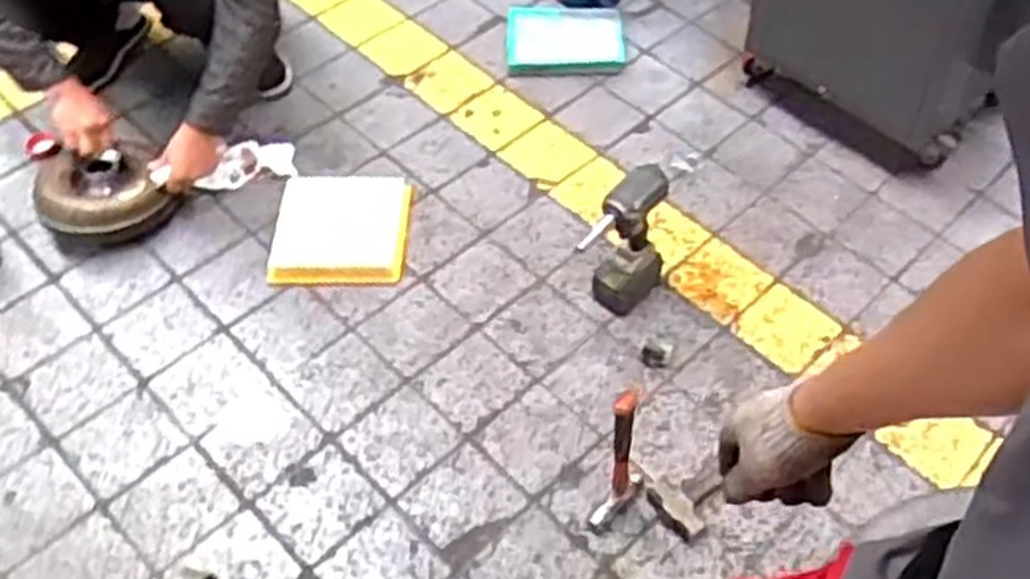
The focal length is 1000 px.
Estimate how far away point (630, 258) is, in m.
1.653
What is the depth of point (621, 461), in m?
1.401
